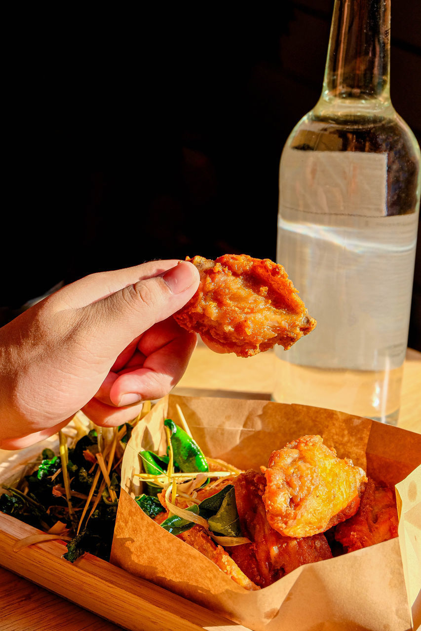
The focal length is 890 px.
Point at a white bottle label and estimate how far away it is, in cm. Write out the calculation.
Location: (347, 257)
Edges: (326, 151), (366, 369)
Size in pixels = sqrt((366 - 326)**2 + (369 - 151)**2) = 222 px
Physical size ~ 15.2 cm
Depth = focal length * physical size / size in pixels = 890 * 15.2 / 222 = 60.9 cm
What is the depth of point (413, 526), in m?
0.41
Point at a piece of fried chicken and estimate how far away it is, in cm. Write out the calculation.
Location: (245, 306)
Edges: (194, 296), (315, 321)
Size in pixels = sqrt((315 - 194)**2 + (321 - 296)**2) = 124 px
Physical size ~ 6.4 cm
Depth = focal length * physical size / size in pixels = 890 * 6.4 / 124 = 45.9 cm
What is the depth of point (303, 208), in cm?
61.7
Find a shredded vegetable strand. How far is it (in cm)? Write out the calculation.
Location: (203, 523)
Edges: (165, 500), (250, 543)
Size in pixels = sqrt((250 - 165)**2 + (543 - 500)**2) = 95 px
Physical size ~ 4.7 cm
Depth = focal length * physical size / size in pixels = 890 * 4.7 / 95 = 44.0 cm
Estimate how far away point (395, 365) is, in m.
0.62
